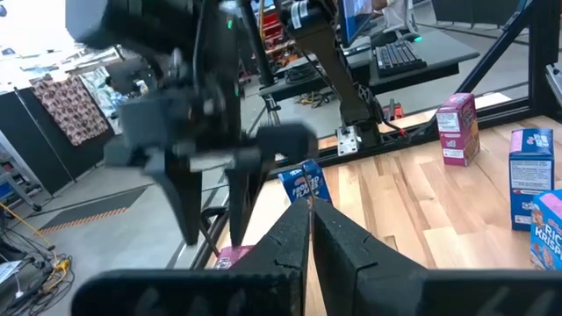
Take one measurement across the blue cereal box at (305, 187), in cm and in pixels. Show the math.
Physical span ≈ 6.9 cm
Edges: (289, 196), (324, 179)
Span in pixels = √((324 − 289)² + (196 − 179)²) = 39 px
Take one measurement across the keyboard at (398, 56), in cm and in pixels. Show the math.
Physical span ≈ 14.1 cm
Edges: (377, 62), (415, 53)
Span in pixels = √((415 − 377)² + (62 − 53)²) = 39 px
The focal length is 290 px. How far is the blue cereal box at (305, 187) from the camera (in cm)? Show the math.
Distance from the camera = focal length × physical span ÷ span in pixels = 290 × 6.9 ÷ 39 = 51.3 cm
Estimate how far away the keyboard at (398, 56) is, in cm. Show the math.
Distance from the camera = focal length × physical span ÷ span in pixels = 290 × 14.1 ÷ 39 = 104.8 cm
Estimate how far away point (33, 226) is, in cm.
385.2
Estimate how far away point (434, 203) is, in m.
0.496
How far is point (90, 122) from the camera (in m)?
5.287
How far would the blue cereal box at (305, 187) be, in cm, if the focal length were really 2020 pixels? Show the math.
Distance from the camera = focal length × physical span ÷ span in pixels = 2020 × 6.9 ÷ 39 = 357.4 cm
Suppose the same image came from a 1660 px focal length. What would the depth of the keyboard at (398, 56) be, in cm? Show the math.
Distance from the camera = focal length × physical span ÷ span in pixels = 1660 × 14.1 ÷ 39 = 600.2 cm
